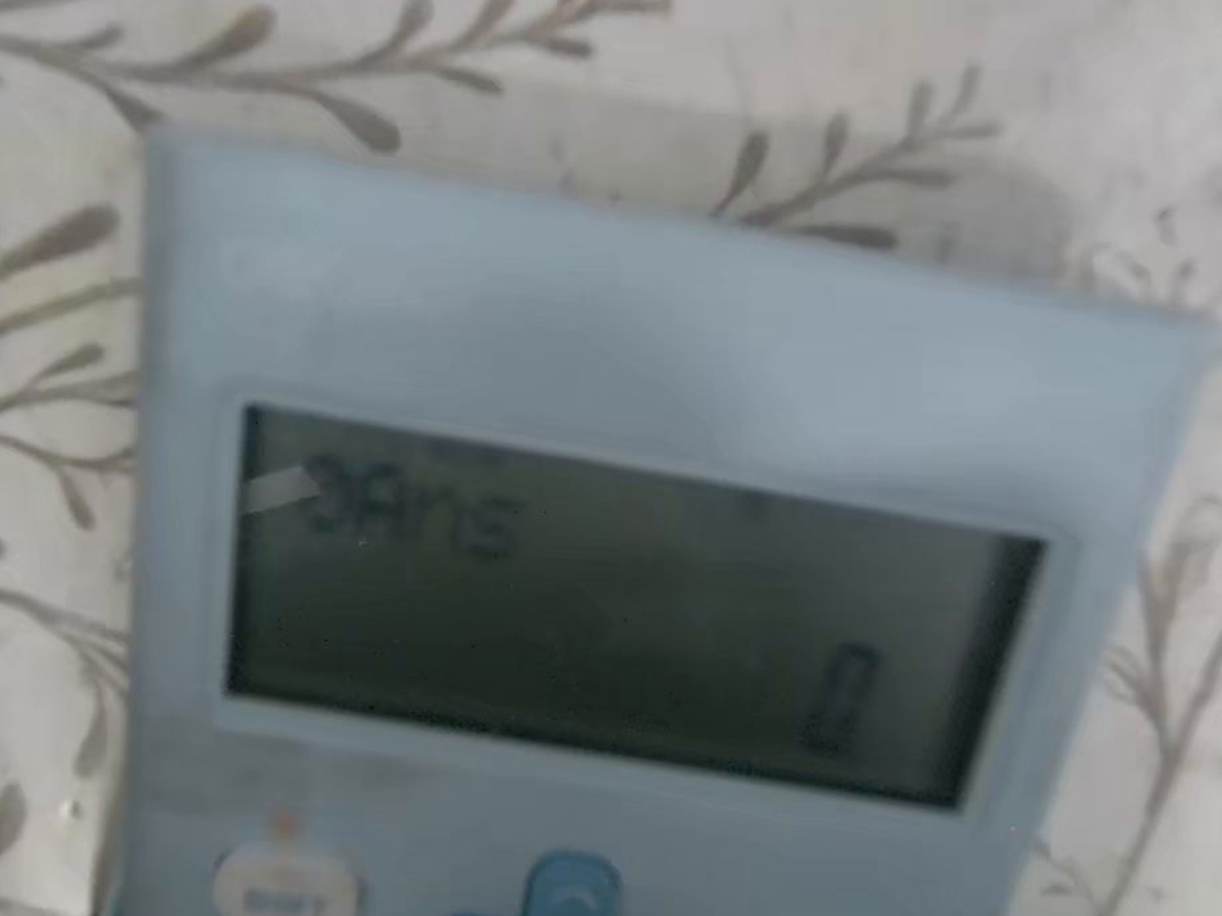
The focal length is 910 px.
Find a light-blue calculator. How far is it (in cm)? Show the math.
Position in the image: (644, 530)
Opposite edges: (134, 714), (1055, 776)
Size in the image = sqrt((1055 - 134)^2 + (776 - 714)^2) = 923 px
Real size: about 7.5 cm
Depth = focal length * real size / size in the image = 910 * 7.5 / 923 = 7.4 cm
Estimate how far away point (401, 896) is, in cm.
7.5
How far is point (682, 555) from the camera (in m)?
0.069
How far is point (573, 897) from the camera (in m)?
0.074
